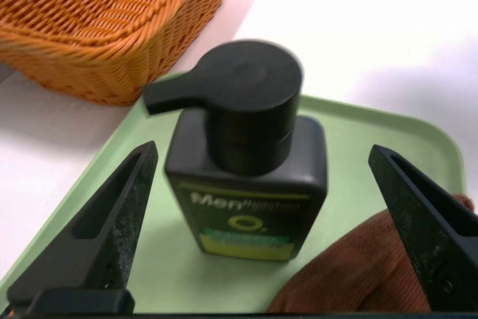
Could you figure out which of the green tray and the dark pump bottle is farther away?
Answer: green tray
To grasp the dark pump bottle, what opening width is needed, in meters? Leave out the unit.
Answer: 0.065
Find the distance between the brown cloth and the camera. (in meters) Leave out the unit.
Answer: 0.120
